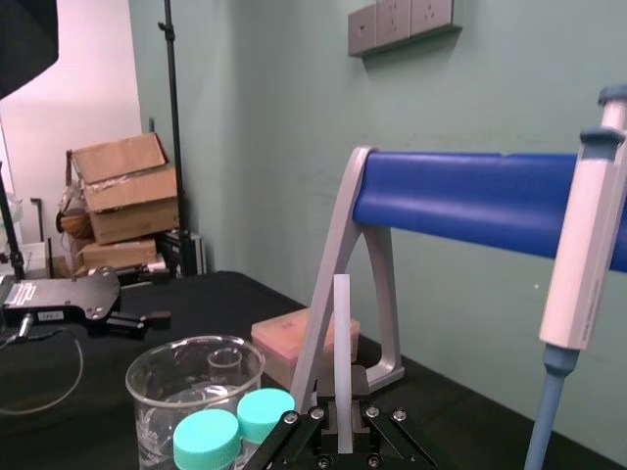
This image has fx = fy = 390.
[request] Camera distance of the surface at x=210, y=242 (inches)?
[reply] 70.2 in
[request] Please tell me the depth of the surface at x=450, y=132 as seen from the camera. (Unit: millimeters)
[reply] 724 mm
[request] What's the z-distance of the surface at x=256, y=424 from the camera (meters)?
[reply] 0.209 m
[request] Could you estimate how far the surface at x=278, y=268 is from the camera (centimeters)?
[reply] 130.6 cm
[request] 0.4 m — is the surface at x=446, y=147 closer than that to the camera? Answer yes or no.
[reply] No
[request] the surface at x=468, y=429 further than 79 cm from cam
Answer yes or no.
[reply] No
